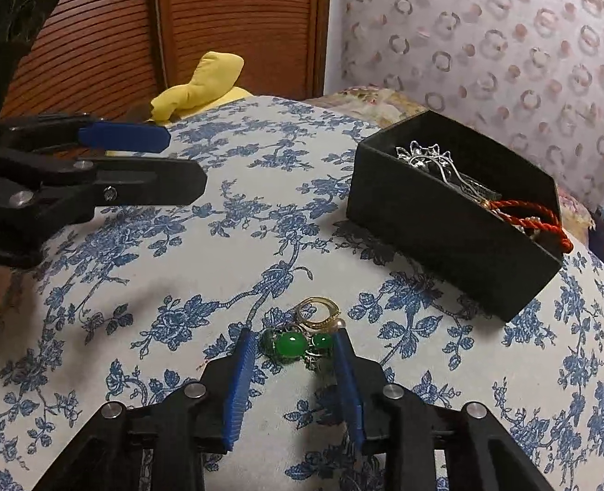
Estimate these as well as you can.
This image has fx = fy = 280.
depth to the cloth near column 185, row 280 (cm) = 15.0
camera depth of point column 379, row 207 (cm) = 16.2
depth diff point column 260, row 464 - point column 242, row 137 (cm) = -18.8
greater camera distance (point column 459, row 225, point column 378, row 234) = point column 378, row 234
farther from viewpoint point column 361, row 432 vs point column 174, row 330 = point column 174, row 330
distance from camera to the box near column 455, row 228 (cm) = 13.2
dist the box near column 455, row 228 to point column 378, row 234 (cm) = 5.3
